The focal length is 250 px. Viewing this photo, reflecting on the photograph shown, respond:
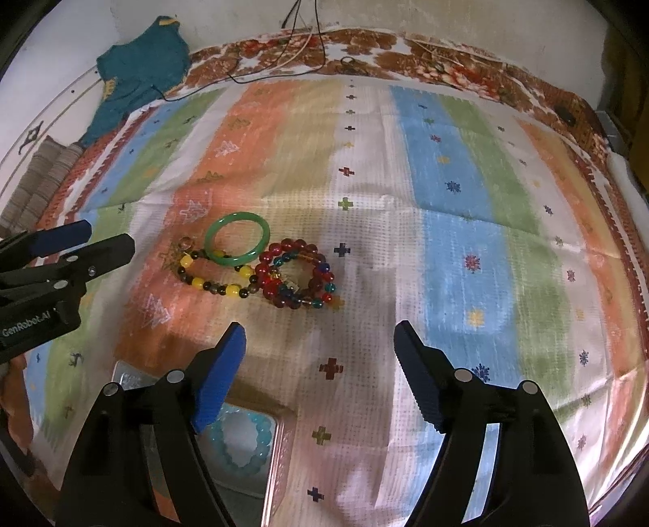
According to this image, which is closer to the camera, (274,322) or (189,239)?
(274,322)

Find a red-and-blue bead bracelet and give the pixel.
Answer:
(298, 274)

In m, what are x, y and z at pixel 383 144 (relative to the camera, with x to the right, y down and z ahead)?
(0.086, -0.173, 0.324)

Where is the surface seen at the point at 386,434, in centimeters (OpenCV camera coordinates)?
(4.9, 13.3, 15.9)

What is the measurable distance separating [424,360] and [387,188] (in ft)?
0.79

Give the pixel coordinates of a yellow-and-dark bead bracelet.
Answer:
[215,276]

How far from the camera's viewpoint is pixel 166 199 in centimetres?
29.0

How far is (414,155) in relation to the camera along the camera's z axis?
1.028 feet

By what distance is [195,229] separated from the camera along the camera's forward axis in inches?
10.61

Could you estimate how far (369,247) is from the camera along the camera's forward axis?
0.24 metres

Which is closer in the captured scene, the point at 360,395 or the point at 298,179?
the point at 360,395

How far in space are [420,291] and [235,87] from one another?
58.4 centimetres

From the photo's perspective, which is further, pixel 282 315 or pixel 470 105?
pixel 470 105

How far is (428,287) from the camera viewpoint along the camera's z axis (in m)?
0.22

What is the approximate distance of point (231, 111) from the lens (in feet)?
1.29

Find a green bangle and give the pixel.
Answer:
(236, 238)

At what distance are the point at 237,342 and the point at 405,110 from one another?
0.46 metres

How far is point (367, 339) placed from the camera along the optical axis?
20.4 centimetres

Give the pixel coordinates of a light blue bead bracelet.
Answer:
(243, 440)

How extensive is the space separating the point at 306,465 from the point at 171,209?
0.33 metres

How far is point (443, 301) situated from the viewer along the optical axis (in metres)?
0.22
